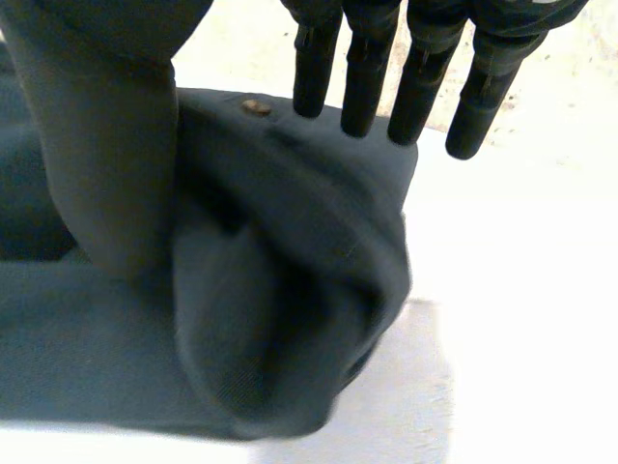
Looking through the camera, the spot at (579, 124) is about 53.9 centimeters away.
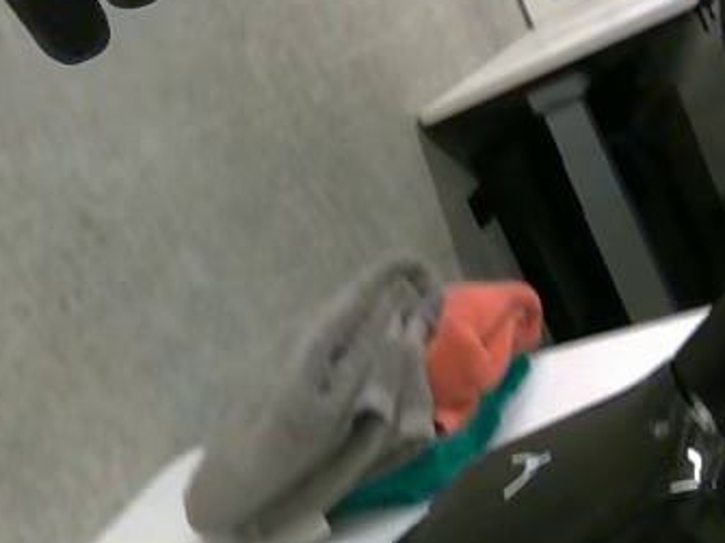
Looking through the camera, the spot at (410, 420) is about 50.7 centimeters away.
